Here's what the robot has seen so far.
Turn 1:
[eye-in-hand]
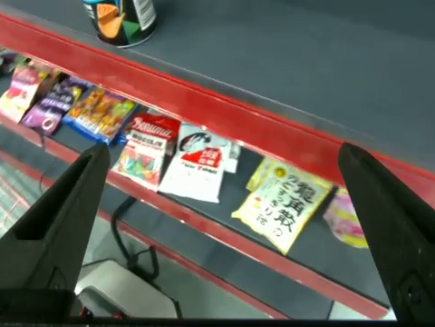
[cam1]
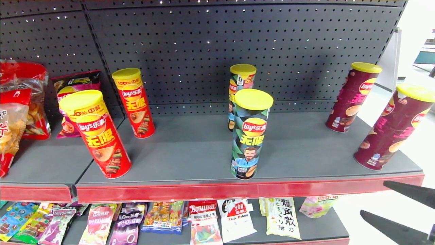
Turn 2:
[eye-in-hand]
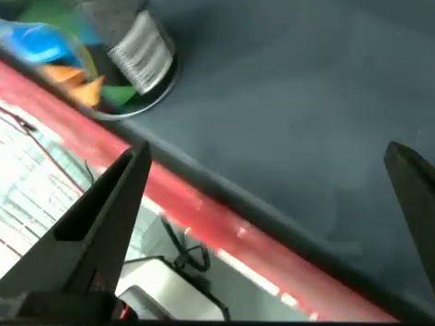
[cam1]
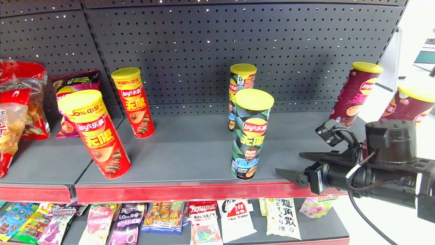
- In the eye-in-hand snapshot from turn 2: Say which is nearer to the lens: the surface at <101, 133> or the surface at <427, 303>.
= surface at <427, 303>
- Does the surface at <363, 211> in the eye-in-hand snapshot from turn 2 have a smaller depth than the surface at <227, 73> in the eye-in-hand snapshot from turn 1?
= Yes
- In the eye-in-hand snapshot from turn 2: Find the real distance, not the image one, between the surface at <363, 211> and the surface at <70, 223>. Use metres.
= 0.117
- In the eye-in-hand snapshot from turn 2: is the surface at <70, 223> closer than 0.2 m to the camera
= Yes
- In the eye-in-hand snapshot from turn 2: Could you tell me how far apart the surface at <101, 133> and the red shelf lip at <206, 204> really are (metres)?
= 0.075
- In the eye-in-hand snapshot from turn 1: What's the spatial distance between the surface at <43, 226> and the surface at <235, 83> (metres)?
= 0.212
